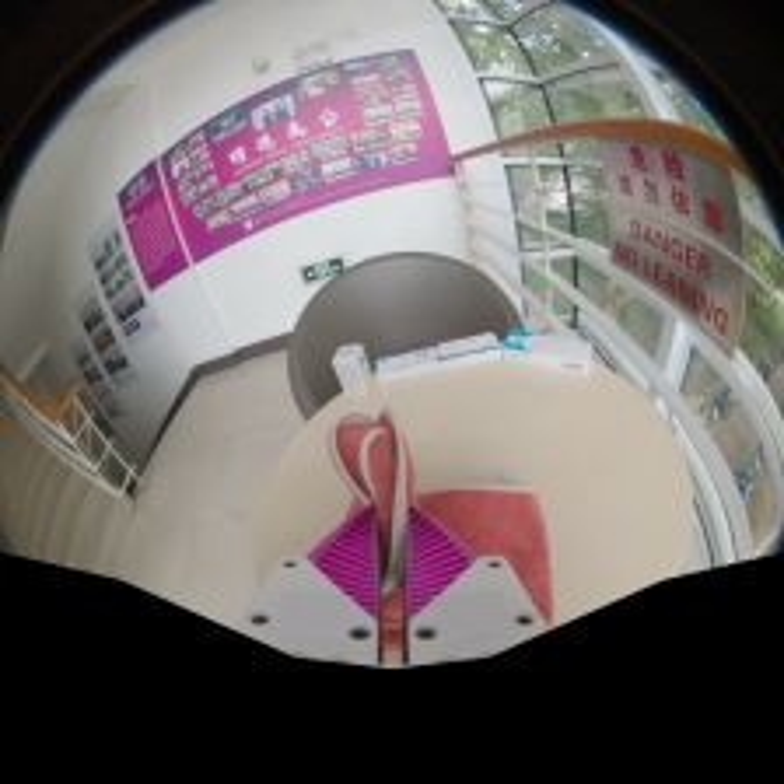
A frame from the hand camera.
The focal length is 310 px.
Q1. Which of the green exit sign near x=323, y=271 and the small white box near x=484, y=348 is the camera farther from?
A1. the green exit sign

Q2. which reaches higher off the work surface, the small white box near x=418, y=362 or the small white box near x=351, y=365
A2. the small white box near x=351, y=365

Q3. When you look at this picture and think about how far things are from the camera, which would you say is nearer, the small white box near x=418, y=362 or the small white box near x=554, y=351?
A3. the small white box near x=554, y=351

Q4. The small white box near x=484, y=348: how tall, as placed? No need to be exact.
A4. approximately 22 millimeters

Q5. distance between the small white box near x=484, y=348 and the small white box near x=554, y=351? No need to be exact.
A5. approximately 122 millimeters

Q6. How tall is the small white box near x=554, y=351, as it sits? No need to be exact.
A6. approximately 25 millimeters

